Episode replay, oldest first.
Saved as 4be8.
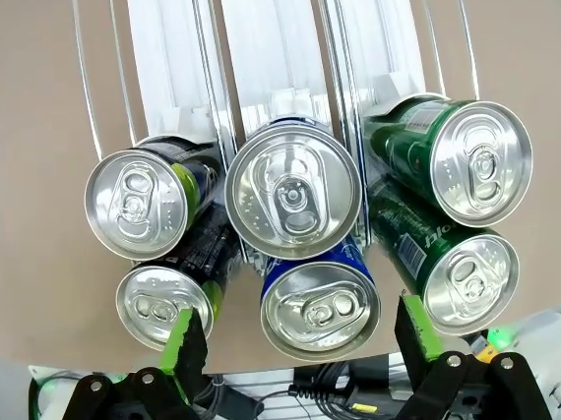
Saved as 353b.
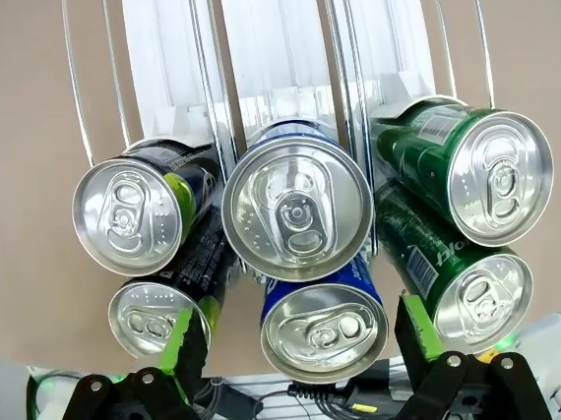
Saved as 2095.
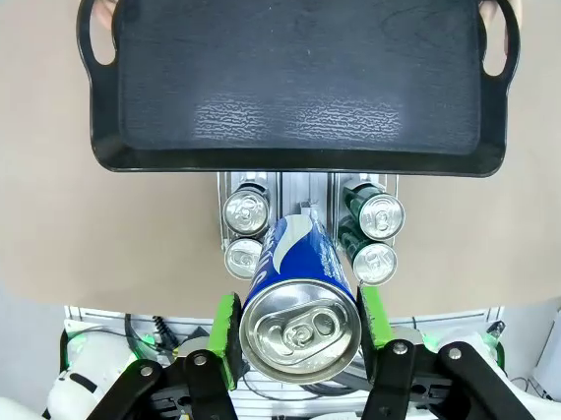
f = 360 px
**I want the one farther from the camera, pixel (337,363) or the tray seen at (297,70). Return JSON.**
{"estimate": "tray seen at (297,70)"}

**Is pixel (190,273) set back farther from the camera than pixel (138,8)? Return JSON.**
{"estimate": true}

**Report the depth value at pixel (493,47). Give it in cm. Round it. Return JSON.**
{"estimate_cm": 46}

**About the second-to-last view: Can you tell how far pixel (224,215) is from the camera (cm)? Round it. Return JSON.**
{"estimate_cm": 12}

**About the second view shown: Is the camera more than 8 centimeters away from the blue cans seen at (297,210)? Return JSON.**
{"estimate": true}

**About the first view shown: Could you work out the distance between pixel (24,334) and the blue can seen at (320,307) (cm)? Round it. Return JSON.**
{"estimate_cm": 39}

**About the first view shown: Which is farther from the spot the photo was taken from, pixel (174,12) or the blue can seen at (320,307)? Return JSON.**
{"estimate": "pixel (174,12)"}

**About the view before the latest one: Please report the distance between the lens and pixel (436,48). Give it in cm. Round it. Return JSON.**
{"estimate_cm": 23}

